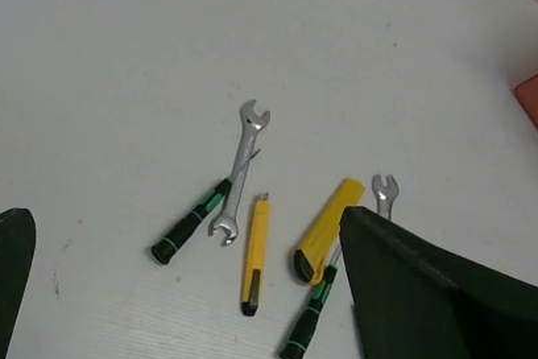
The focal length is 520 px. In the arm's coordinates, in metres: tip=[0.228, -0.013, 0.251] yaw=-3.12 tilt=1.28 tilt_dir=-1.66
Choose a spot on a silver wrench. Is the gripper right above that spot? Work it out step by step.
Silver wrench: at (253, 123)
Where the gripper would land: (74, 305)
Offset right in the picture: about 0.152 m
Offset up in the picture: about 0.173 m
Picture right, in the arm's axes = (cos(yaw), sin(yaw)) = (cos(-3.12), sin(-3.12)) = (-1.000, -0.022)
Picture up, in the arm's axes = (-sin(yaw), cos(yaw)) = (0.022, -1.000)
Move = offset right * picture right + offset up * picture up = 0.152 * (-1.000, -0.022) + 0.173 * (0.022, -1.000) = (-0.148, -0.176) m
Target = tip + move = (0.228, -0.013) + (-0.148, -0.176) = (0.080, -0.189) m
Distance to move = sqrt((-0.148)^2 + (-0.176)^2) = 0.230 m
Lined up (within 0.02 m)? 0.230 >= 0.02, so no
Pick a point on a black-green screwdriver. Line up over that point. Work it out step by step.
Black-green screwdriver: at (183, 228)
Where the gripper would land: (74, 305)
Offset right in the picture: about 0.080 m
Offset up in the picture: about 0.062 m
Picture right, in the arm's axes = (cos(yaw), sin(yaw)) = (cos(-3.12), sin(-3.12)) = (-1.000, -0.022)
Picture up, in the arm's axes = (-sin(yaw), cos(yaw)) = (0.022, -1.000)
Move = offset right * picture right + offset up * picture up = 0.080 * (-1.000, -0.022) + 0.062 * (0.022, -1.000) = (-0.079, -0.064) m
Target = tip + move = (0.228, -0.013) + (-0.079, -0.064) = (0.149, -0.077) m
Distance to move = sqrt((-0.079)^2 + (-0.064)^2) = 0.102 m
Lined up already (within 0.02 m)? 0.102 >= 0.02, so no
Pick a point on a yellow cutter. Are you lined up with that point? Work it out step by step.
Yellow cutter: at (313, 251)
Where the gripper would land: (74, 305)
Offset right in the picture: about 0.201 m
Offset up in the picture: about 0.053 m
Picture right, in the arm's axes = (cos(yaw), sin(yaw)) = (cos(-3.12), sin(-3.12)) = (-1.000, -0.022)
Picture up, in the arm's axes = (-sin(yaw), cos(yaw)) = (0.022, -1.000)
Move = offset right * picture right + offset up * picture up = 0.201 * (-1.000, -0.022) + 0.053 * (0.022, -1.000) = (-0.200, -0.057) m
Target = tip + move = (0.228, -0.013) + (-0.200, -0.057) = (0.028, -0.070) m
Distance to move = sqrt((-0.200)^2 + (-0.057)^2) = 0.208 m
Lined up (within 0.02 m)? 0.208 >= 0.02, so no
